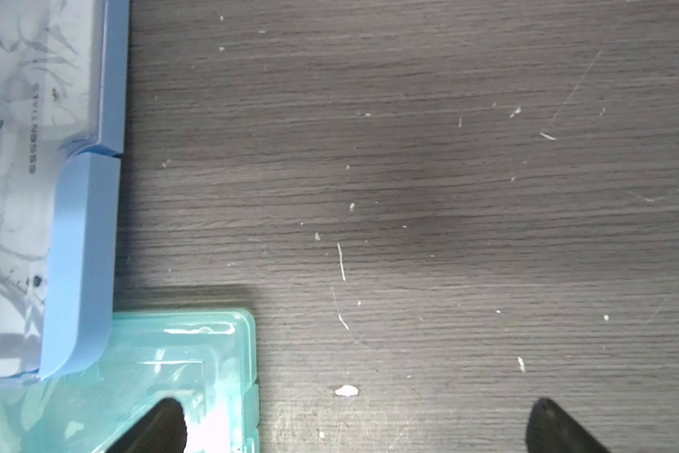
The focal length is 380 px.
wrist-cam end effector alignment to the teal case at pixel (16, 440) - Left 0.179 m, down 0.099 m.
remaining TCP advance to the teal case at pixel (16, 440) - 0.057 m.
